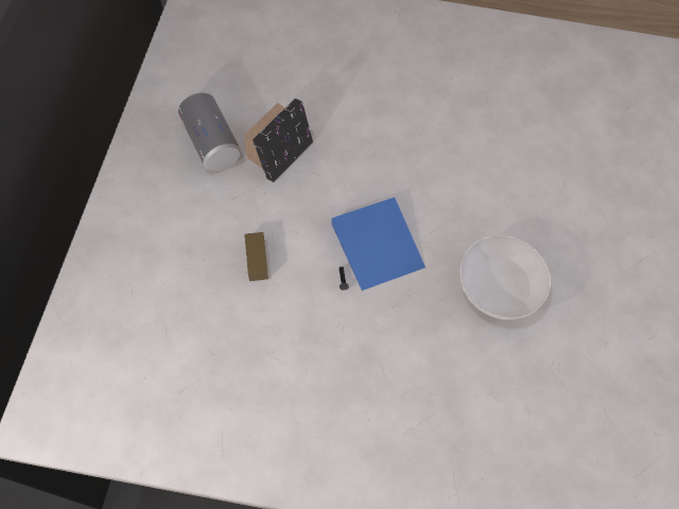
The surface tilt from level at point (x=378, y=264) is 9°.
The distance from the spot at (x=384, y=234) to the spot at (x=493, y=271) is 18 cm.
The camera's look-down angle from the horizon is 64°.
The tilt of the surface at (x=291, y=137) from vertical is 14°.
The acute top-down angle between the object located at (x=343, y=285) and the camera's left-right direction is 82°.
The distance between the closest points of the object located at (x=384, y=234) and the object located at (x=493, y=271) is 6 cm.
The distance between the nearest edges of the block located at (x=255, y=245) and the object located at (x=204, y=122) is 14 cm.
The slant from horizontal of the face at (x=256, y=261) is 0°.
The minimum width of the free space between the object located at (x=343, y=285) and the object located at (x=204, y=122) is 25 cm.
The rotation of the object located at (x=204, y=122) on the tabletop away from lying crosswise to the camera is 64°.
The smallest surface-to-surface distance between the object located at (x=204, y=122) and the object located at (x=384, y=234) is 19 cm.
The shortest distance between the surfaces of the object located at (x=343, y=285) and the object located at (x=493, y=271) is 17 cm.
